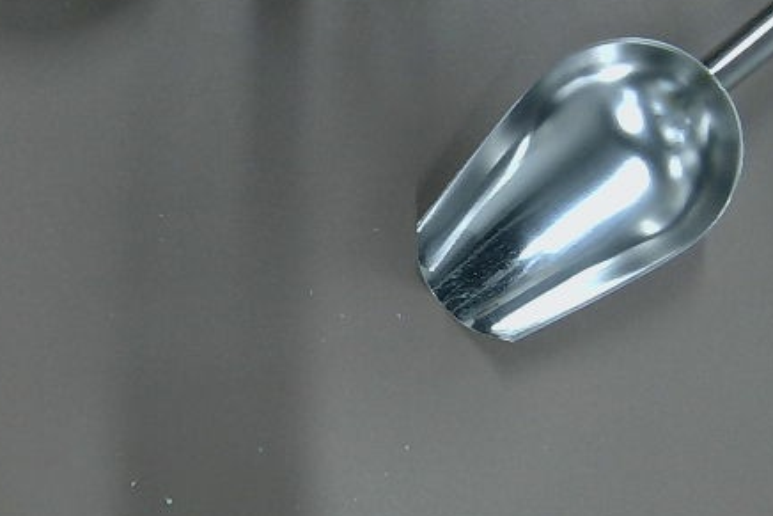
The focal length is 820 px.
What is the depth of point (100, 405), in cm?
40.2
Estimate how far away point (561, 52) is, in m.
0.392
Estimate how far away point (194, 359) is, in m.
0.400
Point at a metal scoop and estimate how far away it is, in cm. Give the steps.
Location: (609, 171)
Edges: (602, 42), (737, 176)
Size in pixels = √((737 − 602)² + (176 − 42)²) = 190 px
Physical size ≈ 8.0 cm
Depth = focal length × physical size / size in pixels = 820 × 8.0 / 190 = 34.5 cm
